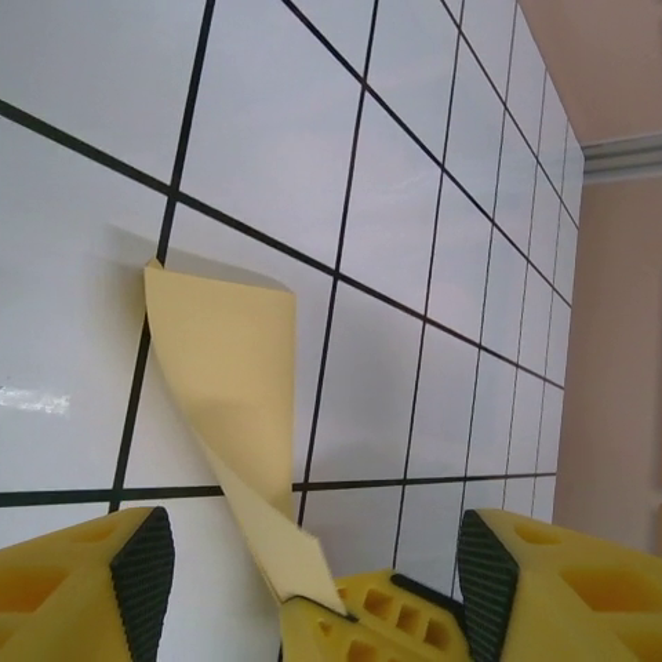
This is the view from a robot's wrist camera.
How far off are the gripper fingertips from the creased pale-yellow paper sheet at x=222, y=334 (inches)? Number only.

4.7

